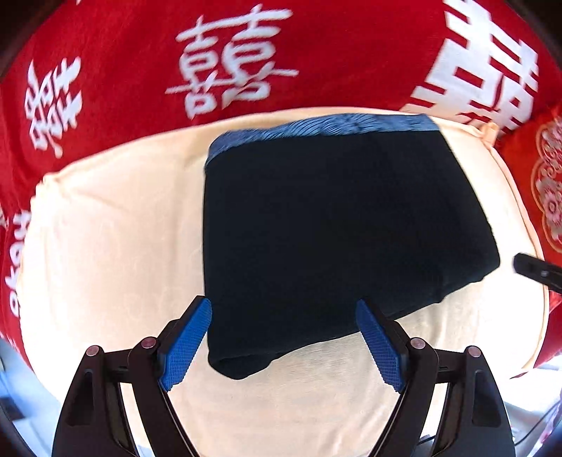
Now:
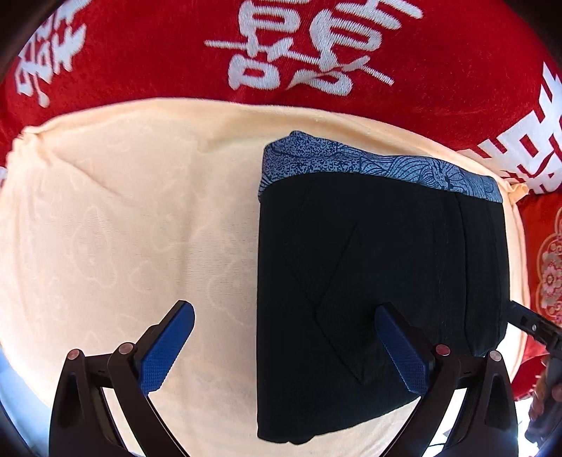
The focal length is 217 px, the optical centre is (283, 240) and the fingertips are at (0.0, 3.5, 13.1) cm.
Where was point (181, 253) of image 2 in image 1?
[172, 240]
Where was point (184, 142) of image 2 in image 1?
[167, 164]
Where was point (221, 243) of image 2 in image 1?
[198, 226]
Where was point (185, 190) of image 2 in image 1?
[172, 196]
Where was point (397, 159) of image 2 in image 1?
[295, 122]
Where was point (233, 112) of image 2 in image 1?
[194, 134]
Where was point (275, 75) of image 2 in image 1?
[212, 100]
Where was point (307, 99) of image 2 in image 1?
[242, 110]
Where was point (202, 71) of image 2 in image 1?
[169, 112]
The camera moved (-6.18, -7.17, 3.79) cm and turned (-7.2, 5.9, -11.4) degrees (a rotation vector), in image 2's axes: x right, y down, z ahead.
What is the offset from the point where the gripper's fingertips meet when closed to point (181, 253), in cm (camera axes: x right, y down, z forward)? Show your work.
Match in image 1: (172, 240)
Lens distortion: too large to triangulate
Depth: about 18.7 cm
Right of the camera: about -9.6 cm
Down from the camera: about 1.3 cm
Offset = (right, down, depth) - fingertips = (-9.6, 1.3, 18.7) - (0.0, 3.5, 13.1) = (-9.6, -2.2, 5.6) cm
Between the fingers? no
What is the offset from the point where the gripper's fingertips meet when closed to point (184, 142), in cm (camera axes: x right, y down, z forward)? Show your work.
Match in image 1: (167, 164)
Lens distortion: too large to triangulate
Depth: about 20.2 cm
Right of the camera: about -10.8 cm
Down from the camera: about -10.7 cm
Offset = (right, down, depth) - fingertips = (-10.8, -10.7, 20.2) - (0.0, 3.5, 13.1) = (-10.8, -14.2, 7.1) cm
Between the fingers? no
